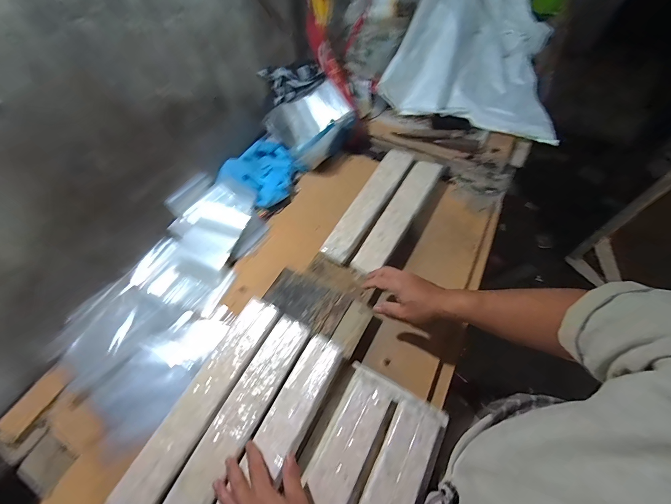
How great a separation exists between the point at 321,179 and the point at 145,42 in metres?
0.444

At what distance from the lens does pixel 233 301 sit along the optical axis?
675mm

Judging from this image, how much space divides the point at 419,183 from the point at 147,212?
0.639 metres

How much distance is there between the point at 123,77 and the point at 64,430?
25.37 inches

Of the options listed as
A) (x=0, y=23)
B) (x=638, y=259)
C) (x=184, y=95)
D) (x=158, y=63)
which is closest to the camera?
(x=0, y=23)

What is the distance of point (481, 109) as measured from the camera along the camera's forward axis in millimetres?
916

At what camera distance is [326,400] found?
517 millimetres

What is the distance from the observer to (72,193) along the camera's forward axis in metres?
0.539

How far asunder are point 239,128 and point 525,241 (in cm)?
153.9

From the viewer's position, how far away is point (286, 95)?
0.853 m

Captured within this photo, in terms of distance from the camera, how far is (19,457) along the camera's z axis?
0.555 meters

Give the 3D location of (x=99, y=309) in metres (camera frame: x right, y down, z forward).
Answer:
(-0.519, 0.127, 0.663)

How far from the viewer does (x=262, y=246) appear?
746 mm

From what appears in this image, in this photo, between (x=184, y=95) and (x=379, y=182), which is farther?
(x=379, y=182)

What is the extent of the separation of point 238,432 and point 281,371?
0.362 feet

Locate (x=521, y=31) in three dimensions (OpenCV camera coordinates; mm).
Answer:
(593, -705, 962)

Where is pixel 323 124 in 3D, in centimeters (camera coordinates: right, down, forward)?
(-3.4, -36.6, 86.3)

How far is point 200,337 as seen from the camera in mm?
627

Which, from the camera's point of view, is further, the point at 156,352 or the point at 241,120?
the point at 241,120

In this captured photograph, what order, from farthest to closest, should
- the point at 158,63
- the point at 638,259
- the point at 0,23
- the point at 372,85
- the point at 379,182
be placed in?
the point at 638,259
the point at 372,85
the point at 379,182
the point at 158,63
the point at 0,23

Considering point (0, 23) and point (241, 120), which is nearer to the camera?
point (0, 23)

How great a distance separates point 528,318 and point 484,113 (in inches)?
28.47

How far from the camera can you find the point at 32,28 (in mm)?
406
